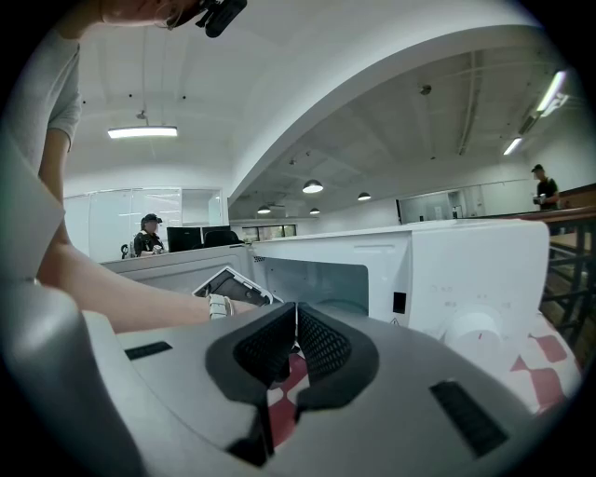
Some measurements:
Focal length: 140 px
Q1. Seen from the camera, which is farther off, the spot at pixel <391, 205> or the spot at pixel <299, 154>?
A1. spot at pixel <391, 205>

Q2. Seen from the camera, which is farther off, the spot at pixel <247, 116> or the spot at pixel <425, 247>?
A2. spot at pixel <247, 116>

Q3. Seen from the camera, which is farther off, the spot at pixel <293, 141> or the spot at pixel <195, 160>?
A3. spot at pixel <195, 160>

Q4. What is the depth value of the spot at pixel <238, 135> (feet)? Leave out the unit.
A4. 8.4

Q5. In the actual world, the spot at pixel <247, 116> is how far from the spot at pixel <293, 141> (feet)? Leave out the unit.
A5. 5.8

